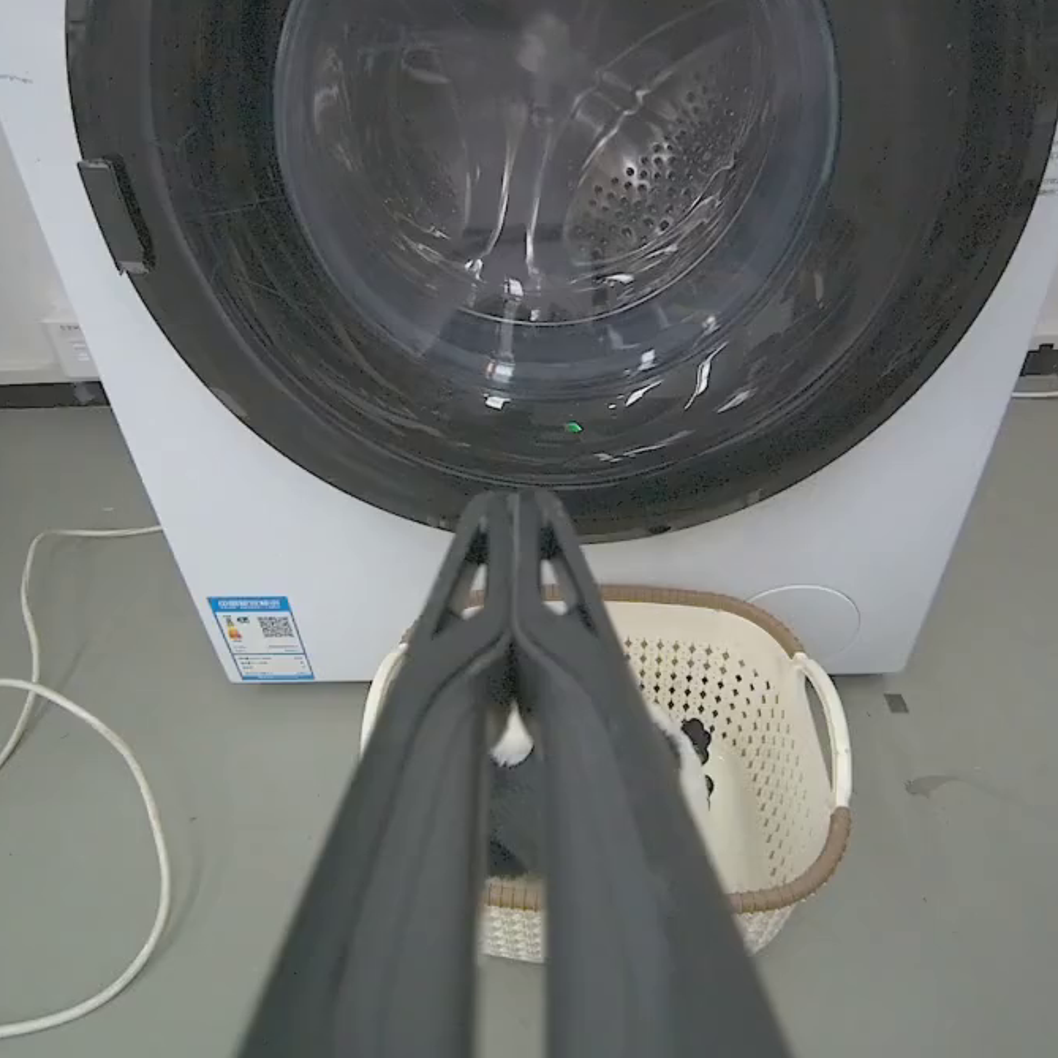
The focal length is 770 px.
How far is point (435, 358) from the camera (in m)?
0.510
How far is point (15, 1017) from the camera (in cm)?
51.4
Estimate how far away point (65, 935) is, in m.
0.557
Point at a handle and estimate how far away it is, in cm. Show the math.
Pixel: (812, 668)
Edge pixels: (812, 659), (850, 796)
Size in the image = √((850 − 812)² + (796 − 659)²) = 142 px
Real size ≈ 9.1 cm
Depth = focal length × real size / size in the image = 770 × 9.1 / 142 = 49.3 cm
